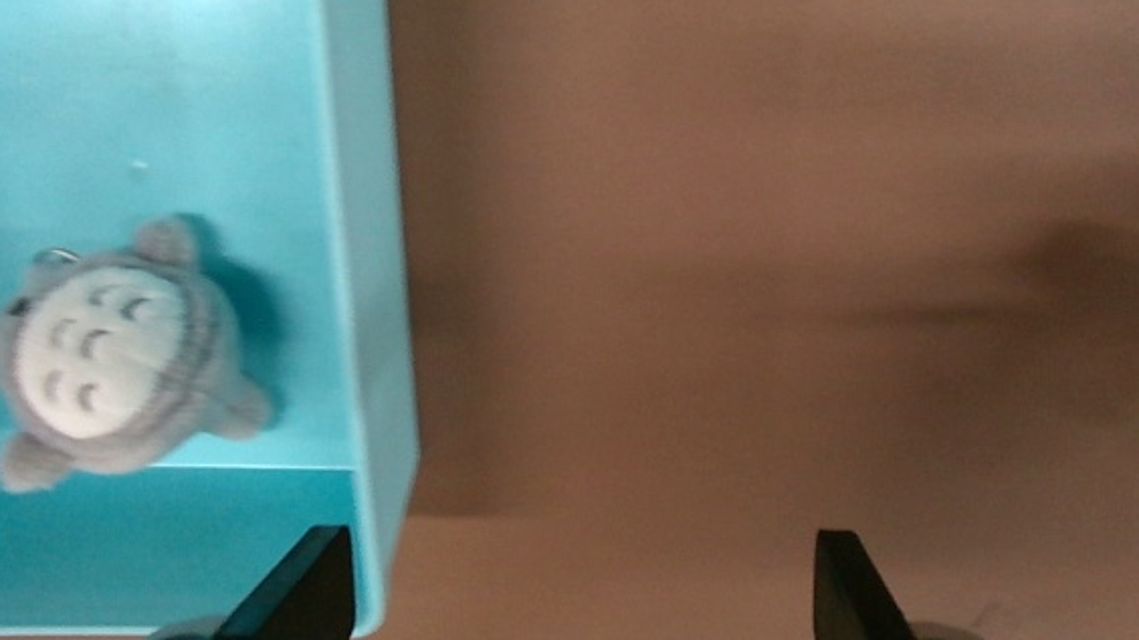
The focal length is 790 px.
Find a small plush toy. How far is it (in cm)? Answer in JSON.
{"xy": [116, 348], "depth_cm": 29.8}
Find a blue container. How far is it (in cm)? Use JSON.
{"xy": [184, 35], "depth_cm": 31.8}
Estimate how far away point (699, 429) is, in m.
0.387
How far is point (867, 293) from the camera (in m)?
0.365
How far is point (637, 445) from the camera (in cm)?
38.9
